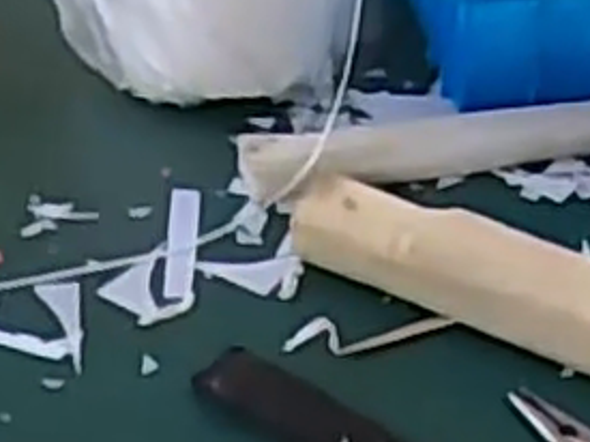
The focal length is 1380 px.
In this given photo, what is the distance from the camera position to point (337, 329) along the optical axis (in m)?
0.569

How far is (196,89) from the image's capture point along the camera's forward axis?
2.283ft

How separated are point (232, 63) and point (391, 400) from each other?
0.227m

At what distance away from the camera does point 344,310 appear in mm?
582

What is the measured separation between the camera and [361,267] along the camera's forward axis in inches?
22.94

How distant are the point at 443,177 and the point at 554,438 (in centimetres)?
18.7

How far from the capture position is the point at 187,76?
0.692 metres

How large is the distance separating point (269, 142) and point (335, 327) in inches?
4.69

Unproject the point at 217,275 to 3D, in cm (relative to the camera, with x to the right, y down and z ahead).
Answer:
(-3.2, 2.4, 60.3)

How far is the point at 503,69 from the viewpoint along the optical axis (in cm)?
68.9

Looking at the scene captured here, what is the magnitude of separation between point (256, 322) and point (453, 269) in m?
0.085

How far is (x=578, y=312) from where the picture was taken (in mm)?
536

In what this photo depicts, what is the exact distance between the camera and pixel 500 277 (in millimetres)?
553

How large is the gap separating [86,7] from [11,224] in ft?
0.438

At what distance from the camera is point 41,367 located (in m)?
0.558

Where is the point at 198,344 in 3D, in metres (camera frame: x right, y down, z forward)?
(-0.038, 0.050, 0.568)

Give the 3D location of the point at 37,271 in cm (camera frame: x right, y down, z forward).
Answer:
(-10.8, 2.2, 60.7)
